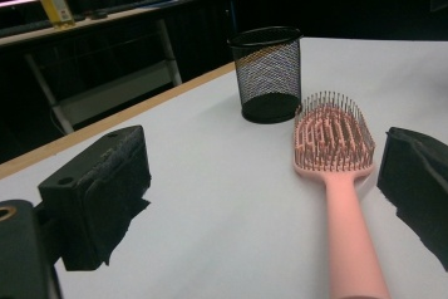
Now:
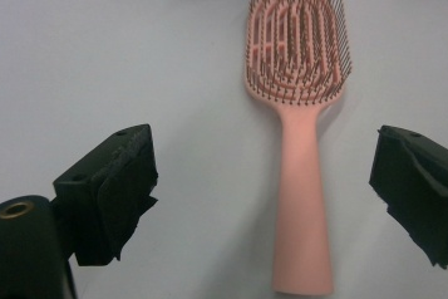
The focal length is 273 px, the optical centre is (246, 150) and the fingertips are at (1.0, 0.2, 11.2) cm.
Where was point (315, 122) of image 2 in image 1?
[353, 182]
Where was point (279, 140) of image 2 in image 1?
[325, 200]
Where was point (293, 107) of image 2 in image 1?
[332, 172]
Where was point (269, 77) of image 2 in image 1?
[312, 159]
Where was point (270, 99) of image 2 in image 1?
[314, 170]
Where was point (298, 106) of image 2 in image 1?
[336, 171]
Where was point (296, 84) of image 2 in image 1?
[334, 161]
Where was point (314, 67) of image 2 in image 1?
[346, 151]
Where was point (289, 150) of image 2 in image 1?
[333, 198]
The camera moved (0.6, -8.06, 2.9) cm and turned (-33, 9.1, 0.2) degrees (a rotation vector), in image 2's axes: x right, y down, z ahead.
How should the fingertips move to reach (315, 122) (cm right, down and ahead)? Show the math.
In image 1: (353, 182)
Lens distortion: small
Corrected for the turn = (353, 182) rotated by (33, -9.1, -0.2) degrees = (313, 17)
Disparity in y = 17 − 122 = -105 px
Pixels from centre = 17 − 150 = -133 px
Depth = (focal length × move down − pixels from centre × move ahead) ÷ disparity = (273 × (-8.06) − (-133) × 2.9) ÷ (-105) = (-2200.38 − (-385.7)) ÷ (-105) = -1814.68 ÷ (-105) = 17.3 cm
Right of the camera = (x − centre x) × depth ÷ focal length = (315 − 246) × 17.3 ÷ 273 = 4.4 cm
Down from the camera = (y − centre y) × depth ÷ focal length = (122 − 150) × 17.3 ÷ 273 = -1.8 cm
From the fingertips = (right, down, depth) − fingertips = (4.4, -1.8, 17.3) − (1.0, 0.2, 11.2) = (3.4, -2.0, 6.1) cm
Between the fingers? no
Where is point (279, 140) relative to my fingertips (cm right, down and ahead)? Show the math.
In image 1: (325, 200)
Lens distortion: small
Corrected for the turn = (325, 200) rotated by (33, -9.1, -0.2) degrees = (282, 37)
Disparity in y = 37 − 140 = -103 px
Pixels from centre = 37 − 150 = -113 px
Depth = (focal length × move down − pixels from centre × move ahead) ÷ disparity = (273 × (-8.06) − (-113) × 2.9) ÷ (-103) = (-2200.38 − (-327.7)) ÷ (-103) = -1872.68 ÷ (-103) = 18.2 cm
Right of the camera = (x − centre x) × depth ÷ focal length = (279 − 246) × 18.2 ÷ 273 = 2.2 cm
Down from the camera = (y − centre y) × depth ÷ focal length = (140 − 150) × 18.2 ÷ 273 = -0.7 cm
From the fingertips = (right, down, depth) − fingertips = (2.2, -0.7, 18.2) − (1.0, 0.2, 11.2) = (1.2, -0.9, 7.0) cm
Between the fingers? no
